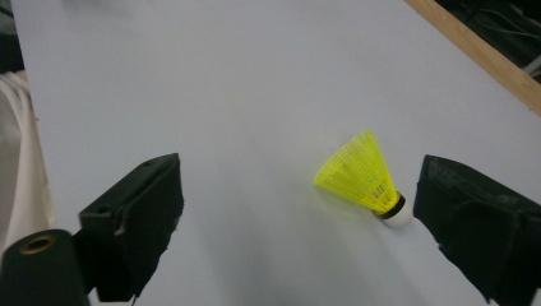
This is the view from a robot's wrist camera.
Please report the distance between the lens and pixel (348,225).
23.5 cm

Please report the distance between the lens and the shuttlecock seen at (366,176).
22.7 cm

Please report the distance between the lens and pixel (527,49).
143.8 cm

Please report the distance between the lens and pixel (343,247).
22.5 cm

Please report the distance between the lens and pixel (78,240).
6.2 cm

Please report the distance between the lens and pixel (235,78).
30.1 cm

